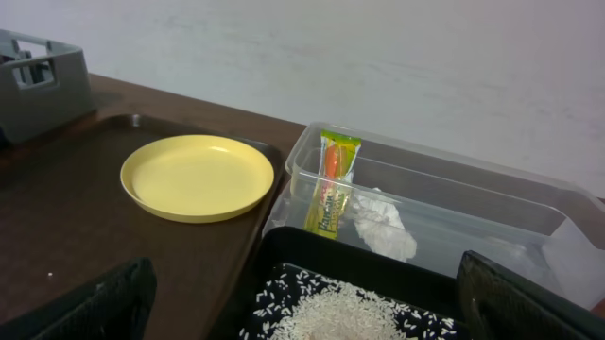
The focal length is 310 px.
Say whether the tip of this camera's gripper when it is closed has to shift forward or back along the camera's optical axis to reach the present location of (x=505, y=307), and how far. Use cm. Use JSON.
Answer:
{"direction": "back", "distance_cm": 2.1}

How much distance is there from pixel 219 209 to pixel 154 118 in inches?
9.88

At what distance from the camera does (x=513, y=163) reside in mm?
557

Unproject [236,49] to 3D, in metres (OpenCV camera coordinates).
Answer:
(-0.119, -0.226, 0.580)

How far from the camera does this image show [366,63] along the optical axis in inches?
21.21

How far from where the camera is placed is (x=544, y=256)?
352 millimetres

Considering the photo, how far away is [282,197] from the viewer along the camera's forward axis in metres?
0.377

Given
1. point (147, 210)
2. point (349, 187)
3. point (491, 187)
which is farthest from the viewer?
point (491, 187)

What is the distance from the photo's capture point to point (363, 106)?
0.573 m

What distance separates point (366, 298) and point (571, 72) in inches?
19.39

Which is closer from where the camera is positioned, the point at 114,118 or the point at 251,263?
the point at 251,263

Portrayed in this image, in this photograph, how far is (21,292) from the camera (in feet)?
0.795

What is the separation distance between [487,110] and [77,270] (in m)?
0.611

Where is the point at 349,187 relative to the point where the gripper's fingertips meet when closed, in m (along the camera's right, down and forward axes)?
(0.050, -0.016, 0.212)

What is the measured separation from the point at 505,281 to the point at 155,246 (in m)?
0.302

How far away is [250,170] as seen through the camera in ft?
1.417

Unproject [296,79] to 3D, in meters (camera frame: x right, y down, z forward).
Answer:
(-0.006, -0.168, 0.579)

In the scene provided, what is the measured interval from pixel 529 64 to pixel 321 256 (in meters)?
0.467

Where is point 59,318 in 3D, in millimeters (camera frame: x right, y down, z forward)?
(-48, 30, 60)

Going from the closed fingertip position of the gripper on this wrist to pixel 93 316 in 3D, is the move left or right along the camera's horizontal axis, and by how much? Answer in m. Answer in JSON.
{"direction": "left", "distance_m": 0.047}

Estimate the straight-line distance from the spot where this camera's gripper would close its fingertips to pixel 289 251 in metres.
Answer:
0.209

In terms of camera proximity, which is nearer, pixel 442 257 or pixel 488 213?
pixel 442 257

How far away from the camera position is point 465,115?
1.769 ft

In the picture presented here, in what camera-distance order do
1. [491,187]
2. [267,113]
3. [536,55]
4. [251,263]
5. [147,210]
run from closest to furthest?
[251,263], [147,210], [491,187], [536,55], [267,113]

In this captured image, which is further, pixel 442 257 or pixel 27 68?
pixel 27 68

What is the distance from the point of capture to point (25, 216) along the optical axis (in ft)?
1.004

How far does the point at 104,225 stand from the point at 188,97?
0.390m
